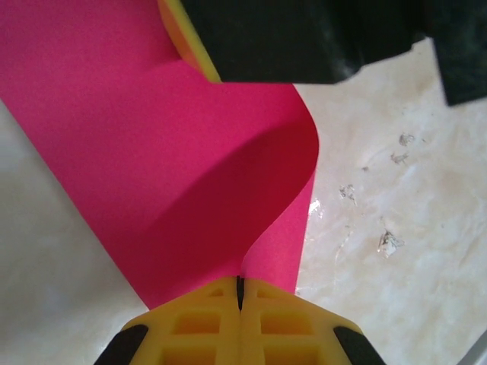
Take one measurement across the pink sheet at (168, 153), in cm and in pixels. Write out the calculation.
True size: about 10.9 cm
Edges: (40, 153), (316, 153)
Size in the image = 316 - 40 = 276 px
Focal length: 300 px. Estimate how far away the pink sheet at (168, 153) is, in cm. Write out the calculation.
Depth = focal length * true size / size in the image = 300 * 10.9 / 276 = 11.8 cm
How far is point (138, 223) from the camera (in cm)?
11.2
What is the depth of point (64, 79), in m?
0.10
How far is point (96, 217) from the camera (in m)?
0.11
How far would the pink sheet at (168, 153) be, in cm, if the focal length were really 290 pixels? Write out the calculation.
Depth = focal length * true size / size in the image = 290 * 10.9 / 276 = 11.5 cm
